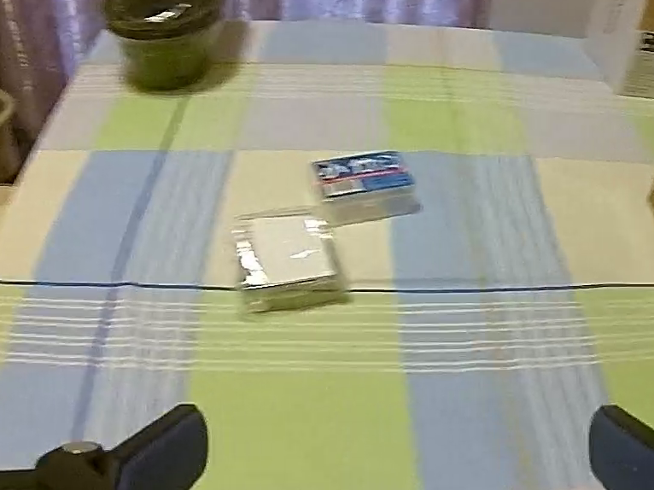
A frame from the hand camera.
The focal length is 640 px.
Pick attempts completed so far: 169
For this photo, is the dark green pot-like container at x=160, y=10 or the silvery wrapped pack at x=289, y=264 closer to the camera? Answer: Should be the silvery wrapped pack.
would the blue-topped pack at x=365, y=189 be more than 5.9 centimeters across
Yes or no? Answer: yes
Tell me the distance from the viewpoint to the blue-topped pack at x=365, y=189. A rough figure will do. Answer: Roughly 51 centimeters from the viewpoint.
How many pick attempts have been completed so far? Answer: 169 pick attempts.
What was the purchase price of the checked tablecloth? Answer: The photo cannot show that.
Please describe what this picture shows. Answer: Two small packs lie on a table covered with a checked cloth, with a dark-lidded green container behind them and dark gripper fingers at the lower edge.
